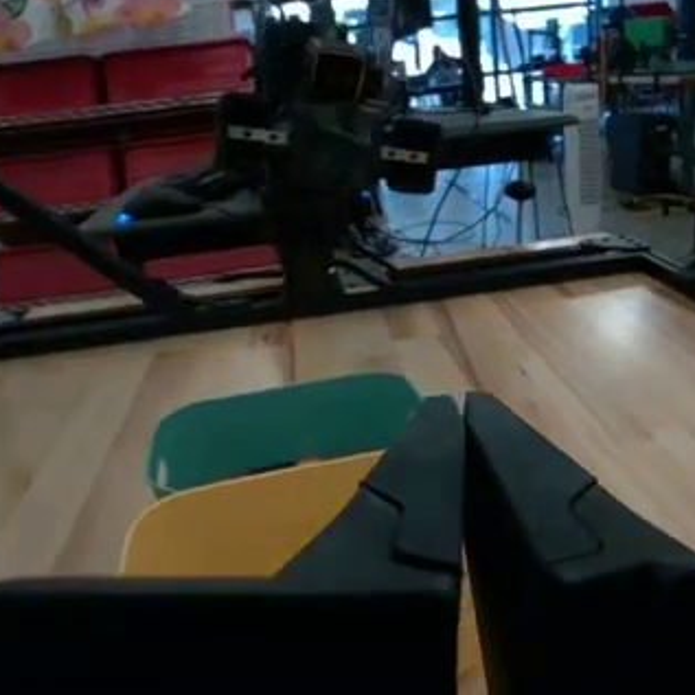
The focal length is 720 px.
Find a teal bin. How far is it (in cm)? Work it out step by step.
Position in the image: (279, 428)
Endpoints: (149, 456), (419, 397)
Size in the image = sqrt((419 - 149)**2 + (456 - 397)**2) = 276 px
True size ~ 16.1 cm
Distance from the camera = focal length * true size / size in the image = 720 * 16.1 / 276 = 42.0 cm
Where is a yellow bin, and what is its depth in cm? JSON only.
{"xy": [226, 529], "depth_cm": 34.6}
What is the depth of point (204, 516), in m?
0.342
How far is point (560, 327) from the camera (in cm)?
65.6
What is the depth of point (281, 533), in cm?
35.2
